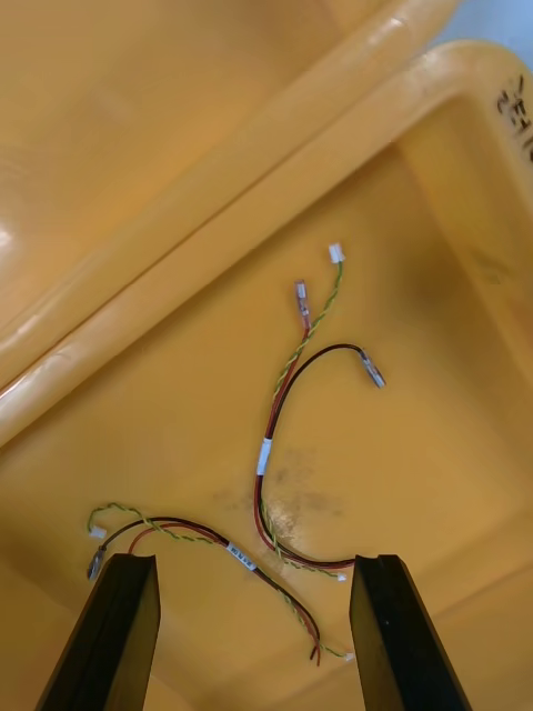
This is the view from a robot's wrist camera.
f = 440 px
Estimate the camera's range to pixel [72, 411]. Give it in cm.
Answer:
22.1 centimeters.
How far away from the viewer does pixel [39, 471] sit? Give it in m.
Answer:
0.232 meters.
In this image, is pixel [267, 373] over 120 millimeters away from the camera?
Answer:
Yep.
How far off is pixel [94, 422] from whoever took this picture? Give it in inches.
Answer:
8.8 inches.
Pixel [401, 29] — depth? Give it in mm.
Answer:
122 millimeters.
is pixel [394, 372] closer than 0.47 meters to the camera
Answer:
Yep.
